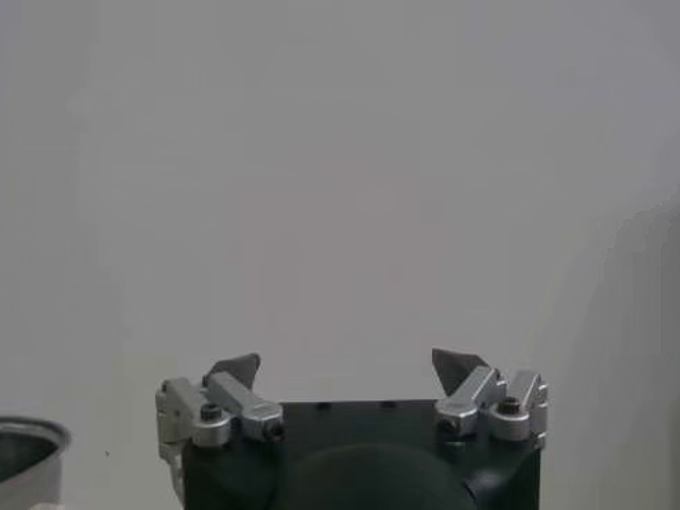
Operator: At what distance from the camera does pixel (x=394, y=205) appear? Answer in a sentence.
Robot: I'd estimate 53.1 cm.
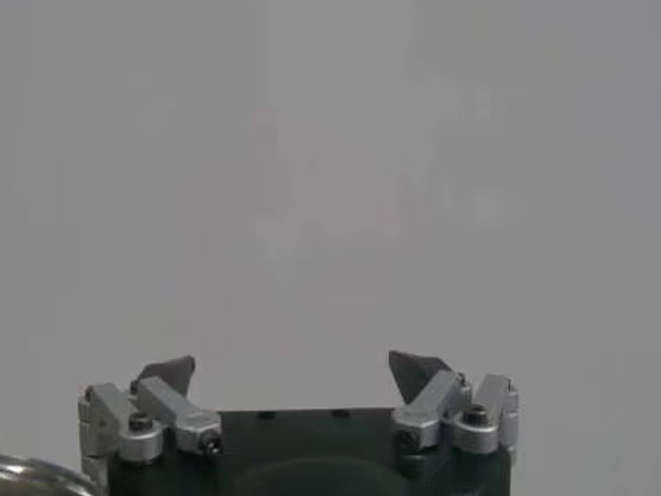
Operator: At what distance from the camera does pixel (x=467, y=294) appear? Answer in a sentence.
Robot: I'd estimate 46.3 cm.
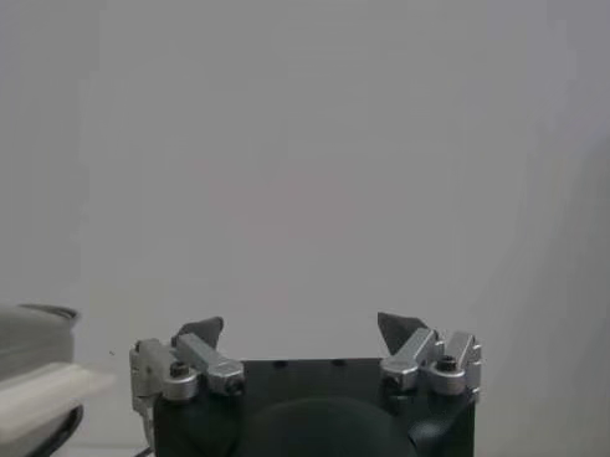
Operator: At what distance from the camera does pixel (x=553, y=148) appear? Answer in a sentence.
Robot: I'd estimate 49.9 cm.
